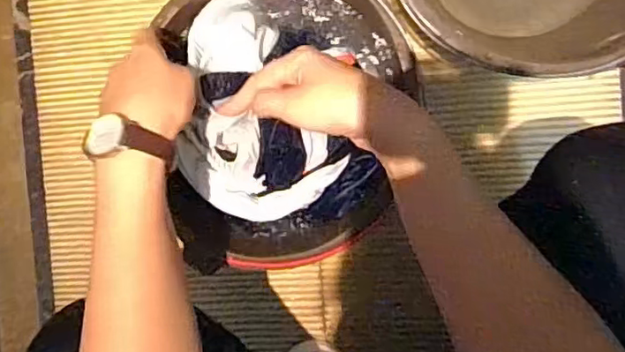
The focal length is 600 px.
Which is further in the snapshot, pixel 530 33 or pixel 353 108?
pixel 530 33

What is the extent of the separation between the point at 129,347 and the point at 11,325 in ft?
1.65

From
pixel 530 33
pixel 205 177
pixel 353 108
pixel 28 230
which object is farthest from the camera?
pixel 28 230

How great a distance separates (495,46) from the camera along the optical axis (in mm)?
656

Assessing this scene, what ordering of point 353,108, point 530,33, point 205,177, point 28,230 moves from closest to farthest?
1. point 353,108
2. point 205,177
3. point 530,33
4. point 28,230

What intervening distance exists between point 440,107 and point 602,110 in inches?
7.05

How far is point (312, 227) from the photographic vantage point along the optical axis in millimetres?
593

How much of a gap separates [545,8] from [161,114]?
44.4 cm

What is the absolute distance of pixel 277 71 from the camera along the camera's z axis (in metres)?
0.44

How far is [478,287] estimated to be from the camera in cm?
39.2

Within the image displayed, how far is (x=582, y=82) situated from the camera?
2.334ft

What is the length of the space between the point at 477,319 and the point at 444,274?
0.108 ft

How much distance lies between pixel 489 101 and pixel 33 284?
63.1cm

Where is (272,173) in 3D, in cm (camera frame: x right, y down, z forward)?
(-3.5, -0.4, 51.6)

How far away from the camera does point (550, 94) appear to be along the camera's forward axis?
2.319 ft

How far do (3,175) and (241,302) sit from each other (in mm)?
361

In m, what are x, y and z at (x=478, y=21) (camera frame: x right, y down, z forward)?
(0.179, -0.169, 0.651)

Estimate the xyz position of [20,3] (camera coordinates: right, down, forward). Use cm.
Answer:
(-38.8, -22.9, 75.5)

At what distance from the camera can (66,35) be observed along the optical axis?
74.0cm

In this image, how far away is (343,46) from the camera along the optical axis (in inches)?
22.97

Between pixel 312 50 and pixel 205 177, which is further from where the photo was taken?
pixel 205 177

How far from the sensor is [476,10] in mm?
650
